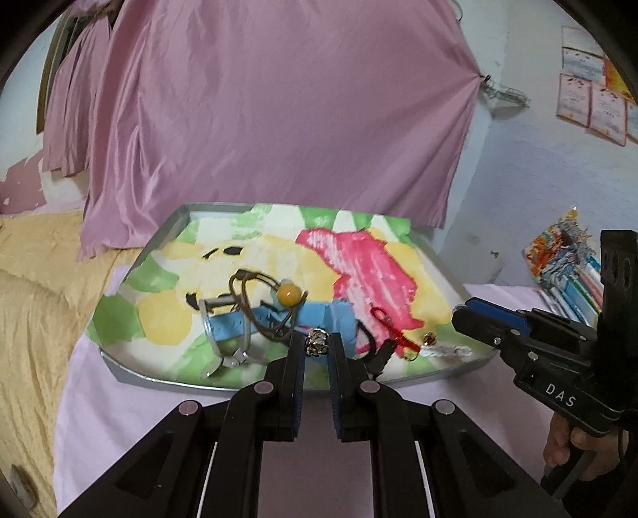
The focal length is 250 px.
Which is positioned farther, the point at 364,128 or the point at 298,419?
the point at 364,128

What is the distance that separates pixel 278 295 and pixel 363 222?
0.220 meters

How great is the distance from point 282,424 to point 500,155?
1.458m

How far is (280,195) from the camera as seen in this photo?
35.22 inches

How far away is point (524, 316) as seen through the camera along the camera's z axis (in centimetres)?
13.6

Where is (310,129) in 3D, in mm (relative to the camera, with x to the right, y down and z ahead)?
(-18, -544, 780)

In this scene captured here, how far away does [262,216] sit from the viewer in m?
0.319

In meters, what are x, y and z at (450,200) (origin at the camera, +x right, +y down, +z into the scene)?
(0.761, -0.437, 1.181)

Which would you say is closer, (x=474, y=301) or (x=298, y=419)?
(x=298, y=419)

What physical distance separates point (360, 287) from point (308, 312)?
0.099 m

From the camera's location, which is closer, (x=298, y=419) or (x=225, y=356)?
(x=298, y=419)

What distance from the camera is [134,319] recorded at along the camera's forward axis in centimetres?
15.7

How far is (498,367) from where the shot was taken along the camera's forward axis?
0.695ft

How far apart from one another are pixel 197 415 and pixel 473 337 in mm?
160

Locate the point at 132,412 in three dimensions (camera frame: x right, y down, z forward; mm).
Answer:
(-126, 93, 115)

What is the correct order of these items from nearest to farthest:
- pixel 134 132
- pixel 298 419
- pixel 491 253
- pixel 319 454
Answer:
pixel 298 419 < pixel 319 454 < pixel 134 132 < pixel 491 253

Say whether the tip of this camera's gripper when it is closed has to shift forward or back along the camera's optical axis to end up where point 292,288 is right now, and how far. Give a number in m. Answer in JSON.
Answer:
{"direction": "forward", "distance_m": 0.047}

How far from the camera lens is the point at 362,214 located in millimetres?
353

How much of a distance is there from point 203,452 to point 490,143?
1.548m

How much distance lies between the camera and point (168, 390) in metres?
0.134

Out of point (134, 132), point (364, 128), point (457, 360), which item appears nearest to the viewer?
point (457, 360)

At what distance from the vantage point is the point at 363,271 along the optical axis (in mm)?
302

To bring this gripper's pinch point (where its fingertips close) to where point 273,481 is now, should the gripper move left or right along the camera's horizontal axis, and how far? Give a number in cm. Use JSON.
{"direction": "left", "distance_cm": 2.5}

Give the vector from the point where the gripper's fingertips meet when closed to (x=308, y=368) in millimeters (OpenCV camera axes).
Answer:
(-5, 34, 48)

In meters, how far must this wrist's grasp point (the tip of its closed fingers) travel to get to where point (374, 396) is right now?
0.062

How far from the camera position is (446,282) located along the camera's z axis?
0.288 meters

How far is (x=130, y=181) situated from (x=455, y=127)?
4.307 feet
